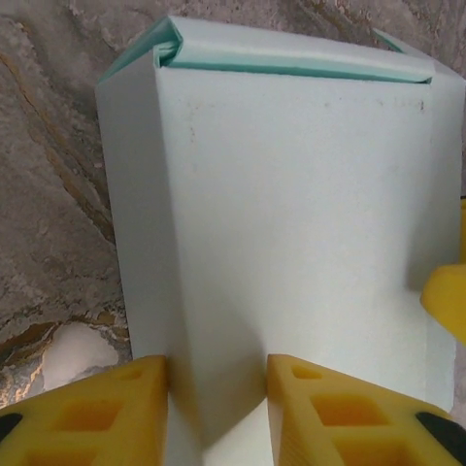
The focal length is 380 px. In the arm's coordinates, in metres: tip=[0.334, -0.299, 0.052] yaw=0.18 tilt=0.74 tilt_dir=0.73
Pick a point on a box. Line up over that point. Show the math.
Box: at (283, 194)
Spot straight below the gripper: (215, 376)
Offset right in the picture ≈ 0.015 m
Offset up in the picture ≈ 0.044 m
Picture right, in the arm's axes = (cos(yaw), sin(yaw)) = (cos(0.18), sin(0.18)) = (0.984, 0.179)
Picture up, in the arm's axes = (-sin(yaw), cos(yaw)) = (-0.179, 0.984)
Move = offset right × picture right + offset up × picture up = 0.015 × (0.984, 0.179) + 0.044 × (-0.179, 0.984) = (0.007, 0.046) m
Target = tip + move = (0.334, -0.299) + (0.007, 0.046) = (0.341, -0.253) m
Distance to move = √(0.007² + 0.046²) = 0.047 m
Already lined up (within 0.02 m)? 0.047 ≥ 0.02, so no
